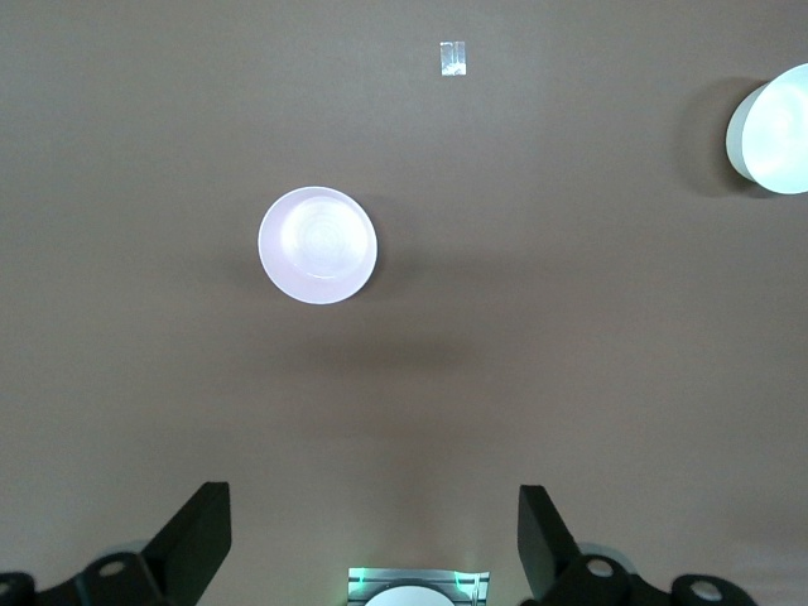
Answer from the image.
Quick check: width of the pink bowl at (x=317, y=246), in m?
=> 0.124 metres
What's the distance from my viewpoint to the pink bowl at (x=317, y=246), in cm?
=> 53.3 centimetres
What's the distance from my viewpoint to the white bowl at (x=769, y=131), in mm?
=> 465 millimetres
